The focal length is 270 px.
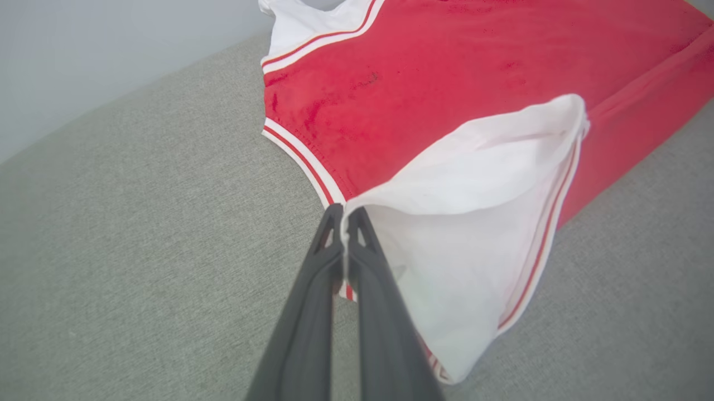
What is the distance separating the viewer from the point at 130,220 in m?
0.21

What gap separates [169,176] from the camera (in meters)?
0.23

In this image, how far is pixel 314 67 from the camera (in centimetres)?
26.2

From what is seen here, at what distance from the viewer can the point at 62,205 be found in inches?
9.32

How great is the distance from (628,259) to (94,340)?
36.1 centimetres

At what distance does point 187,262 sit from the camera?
0.19 metres

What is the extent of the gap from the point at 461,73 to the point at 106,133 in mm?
364

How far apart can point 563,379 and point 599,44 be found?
286 mm

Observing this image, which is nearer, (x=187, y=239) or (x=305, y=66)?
(x=187, y=239)

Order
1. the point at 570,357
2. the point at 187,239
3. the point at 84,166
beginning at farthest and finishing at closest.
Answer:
1. the point at 84,166
2. the point at 187,239
3. the point at 570,357

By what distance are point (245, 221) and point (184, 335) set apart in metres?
0.08

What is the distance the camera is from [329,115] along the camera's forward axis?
23.5cm

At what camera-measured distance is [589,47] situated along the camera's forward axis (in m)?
0.24

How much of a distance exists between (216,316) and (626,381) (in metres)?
0.25

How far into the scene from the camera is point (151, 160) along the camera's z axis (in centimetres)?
24.5

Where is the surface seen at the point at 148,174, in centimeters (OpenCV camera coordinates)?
(-18.3, -1.4, 23.6)

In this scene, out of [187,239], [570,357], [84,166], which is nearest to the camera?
[570,357]

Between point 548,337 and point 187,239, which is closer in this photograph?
point 548,337

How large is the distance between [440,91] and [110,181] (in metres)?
0.30

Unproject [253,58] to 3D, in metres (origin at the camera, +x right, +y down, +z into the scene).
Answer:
(-0.115, -0.148, 0.303)

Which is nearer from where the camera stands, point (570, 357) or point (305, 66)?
point (570, 357)

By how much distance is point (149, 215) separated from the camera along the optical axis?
21.5 centimetres

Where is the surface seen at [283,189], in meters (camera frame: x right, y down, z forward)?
(-0.056, -0.002, 0.210)
